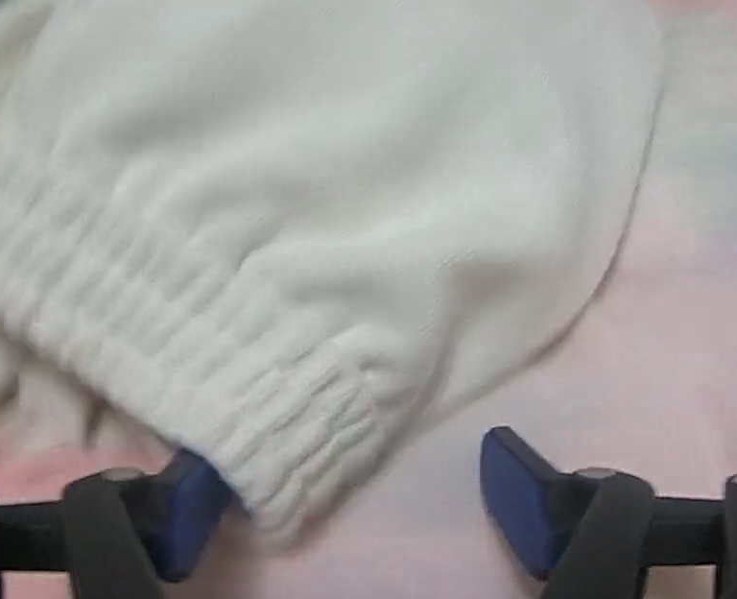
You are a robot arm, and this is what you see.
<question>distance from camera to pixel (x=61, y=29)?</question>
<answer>approximately 6.7 in</answer>
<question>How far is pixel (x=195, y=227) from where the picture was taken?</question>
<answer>approximately 6.0 in</answer>
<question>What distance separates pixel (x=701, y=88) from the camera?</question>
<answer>approximately 10.8 in</answer>
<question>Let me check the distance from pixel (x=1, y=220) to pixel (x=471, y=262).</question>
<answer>approximately 4.4 in</answer>
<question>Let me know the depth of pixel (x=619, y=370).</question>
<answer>approximately 6.9 in</answer>
